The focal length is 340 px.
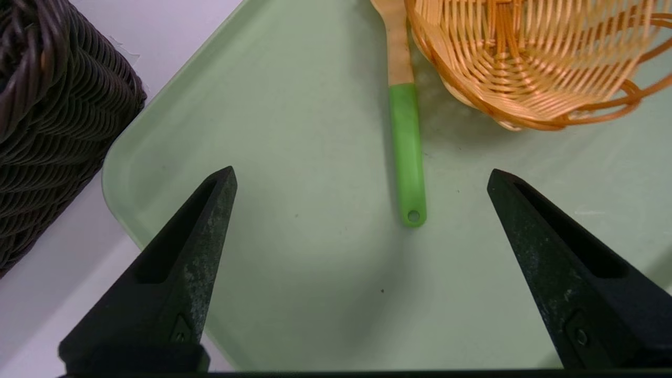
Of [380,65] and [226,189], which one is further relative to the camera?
[380,65]

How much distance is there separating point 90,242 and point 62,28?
0.513ft

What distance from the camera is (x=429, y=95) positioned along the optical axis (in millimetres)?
192

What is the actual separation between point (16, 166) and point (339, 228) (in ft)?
0.538

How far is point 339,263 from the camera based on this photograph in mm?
194

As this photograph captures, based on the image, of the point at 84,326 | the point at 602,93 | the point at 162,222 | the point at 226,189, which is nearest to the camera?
the point at 84,326

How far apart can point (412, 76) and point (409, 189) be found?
0.201 feet

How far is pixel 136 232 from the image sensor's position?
0.217m

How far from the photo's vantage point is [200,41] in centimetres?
22.7

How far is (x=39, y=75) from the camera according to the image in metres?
0.127

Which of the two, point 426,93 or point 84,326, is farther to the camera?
point 426,93

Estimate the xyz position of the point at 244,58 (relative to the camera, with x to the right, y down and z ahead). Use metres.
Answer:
(-0.058, -0.085, 0.216)

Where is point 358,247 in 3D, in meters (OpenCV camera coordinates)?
(0.013, 0.032, 0.192)

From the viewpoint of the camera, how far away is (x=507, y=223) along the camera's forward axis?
0.363ft

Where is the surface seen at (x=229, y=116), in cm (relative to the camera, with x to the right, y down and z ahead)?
(-6.7, -4.8, 21.5)

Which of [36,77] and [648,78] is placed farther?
[648,78]

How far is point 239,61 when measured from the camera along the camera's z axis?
0.711 feet

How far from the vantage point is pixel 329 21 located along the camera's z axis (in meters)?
0.207

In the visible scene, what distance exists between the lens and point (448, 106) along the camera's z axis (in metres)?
0.189

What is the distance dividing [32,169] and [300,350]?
0.564ft

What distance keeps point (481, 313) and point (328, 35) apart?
181 mm

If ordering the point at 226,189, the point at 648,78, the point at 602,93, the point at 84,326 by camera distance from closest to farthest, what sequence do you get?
the point at 84,326 → the point at 226,189 → the point at 602,93 → the point at 648,78

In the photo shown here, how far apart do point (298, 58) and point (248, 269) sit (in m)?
0.133
